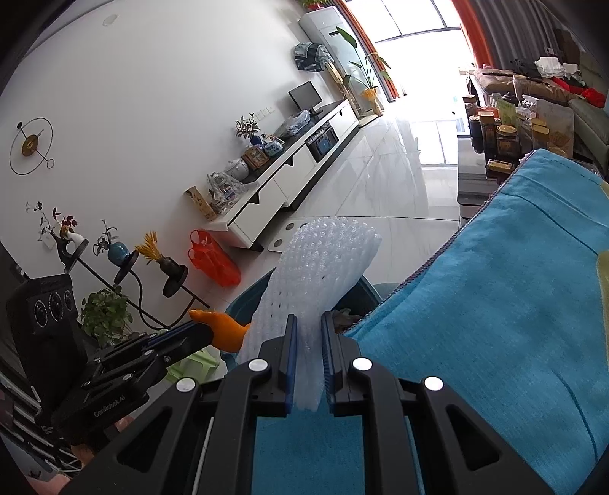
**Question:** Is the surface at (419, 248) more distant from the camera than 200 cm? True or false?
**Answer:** False.

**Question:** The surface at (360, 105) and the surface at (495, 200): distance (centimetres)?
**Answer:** 302.0 cm.

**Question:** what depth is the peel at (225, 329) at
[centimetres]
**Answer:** 15.2 cm.

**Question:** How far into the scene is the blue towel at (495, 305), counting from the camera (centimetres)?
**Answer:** 10.8 cm.

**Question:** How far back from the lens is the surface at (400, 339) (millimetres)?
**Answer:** 130 mm.

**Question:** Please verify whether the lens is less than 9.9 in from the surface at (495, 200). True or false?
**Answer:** True.

